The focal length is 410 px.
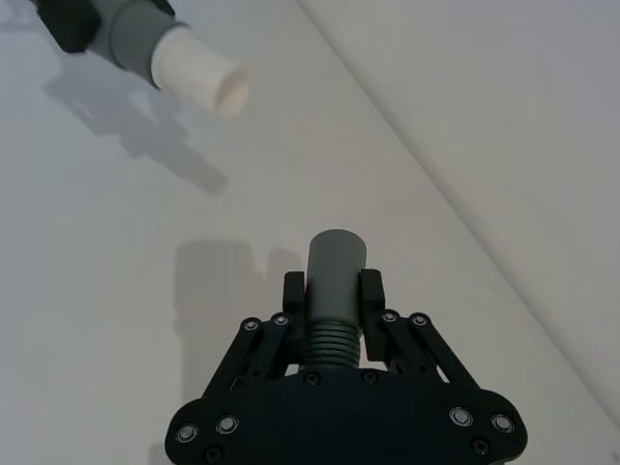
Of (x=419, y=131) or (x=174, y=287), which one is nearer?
(x=174, y=287)

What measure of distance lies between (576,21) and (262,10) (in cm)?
30.3

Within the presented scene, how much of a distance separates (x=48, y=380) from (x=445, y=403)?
19.8cm

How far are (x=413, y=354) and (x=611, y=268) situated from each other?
29.0 cm

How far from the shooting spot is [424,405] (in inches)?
4.34

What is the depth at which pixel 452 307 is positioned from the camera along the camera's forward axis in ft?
1.075

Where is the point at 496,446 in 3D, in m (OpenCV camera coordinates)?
(0.046, 0.053, 0.099)

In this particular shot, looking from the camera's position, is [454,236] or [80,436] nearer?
[80,436]

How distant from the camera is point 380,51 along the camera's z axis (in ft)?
1.451

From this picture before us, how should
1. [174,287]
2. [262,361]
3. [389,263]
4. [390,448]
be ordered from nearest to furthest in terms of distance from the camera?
1. [390,448]
2. [262,361]
3. [174,287]
4. [389,263]

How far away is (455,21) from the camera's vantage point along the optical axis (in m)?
0.366

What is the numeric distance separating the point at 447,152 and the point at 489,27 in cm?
12.0

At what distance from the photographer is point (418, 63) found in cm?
41.1

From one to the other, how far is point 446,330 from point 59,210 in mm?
283

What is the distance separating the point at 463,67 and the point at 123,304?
1.142ft

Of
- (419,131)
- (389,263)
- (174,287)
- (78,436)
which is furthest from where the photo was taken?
(419,131)

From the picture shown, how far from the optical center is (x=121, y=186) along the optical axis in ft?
0.903

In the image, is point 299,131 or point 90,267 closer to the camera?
point 90,267

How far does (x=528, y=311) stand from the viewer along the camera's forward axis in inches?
14.10

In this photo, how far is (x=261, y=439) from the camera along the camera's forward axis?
102mm

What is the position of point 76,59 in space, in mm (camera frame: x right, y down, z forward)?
(-180, -134, 314)

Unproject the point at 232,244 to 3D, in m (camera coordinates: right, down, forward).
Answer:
(-0.054, 0.009, 0.285)

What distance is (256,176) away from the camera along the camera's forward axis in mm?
323
